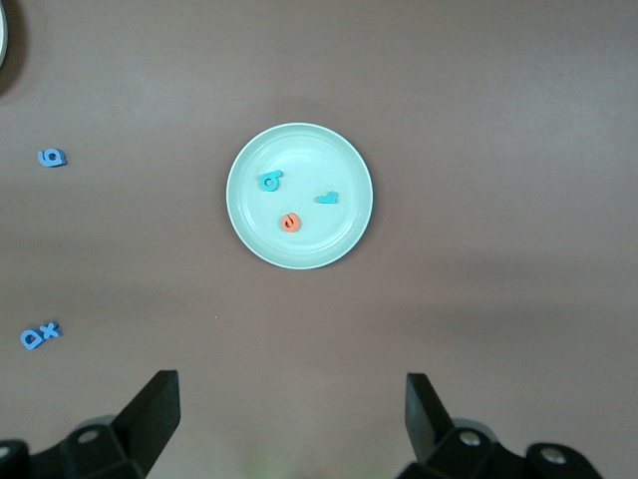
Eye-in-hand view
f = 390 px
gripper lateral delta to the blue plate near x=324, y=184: 0.019 m right
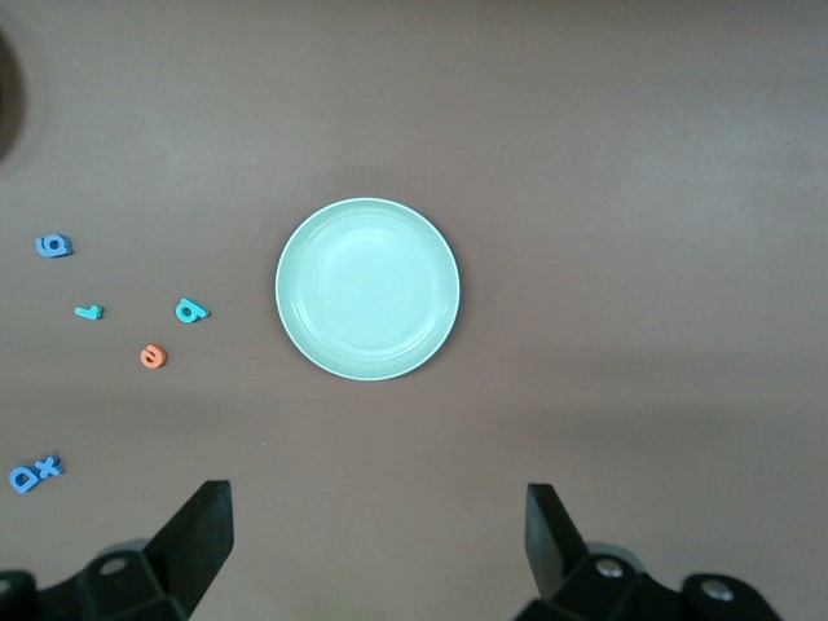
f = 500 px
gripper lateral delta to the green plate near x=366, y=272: 0.041 m left
